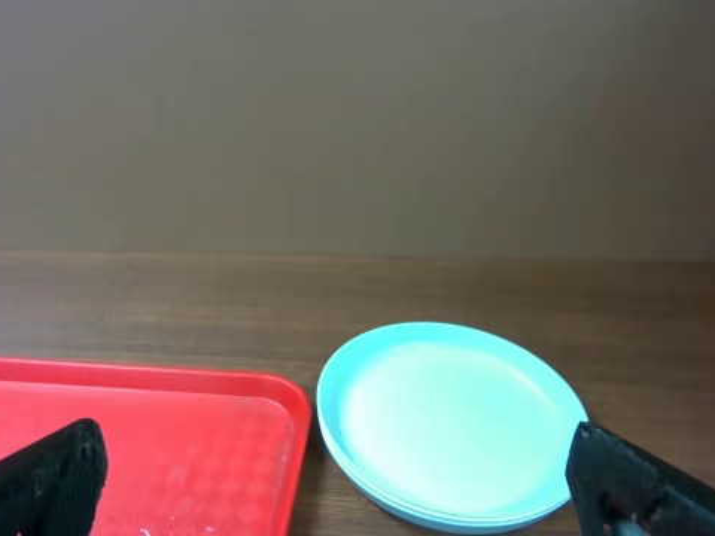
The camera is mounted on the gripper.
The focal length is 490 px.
How deep is the red tray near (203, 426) relative to the fingertips, in the gripper's pointing direction?
Answer: Looks like 203 mm.
Would you need to slide right to line up with the red tray?
Answer: No.
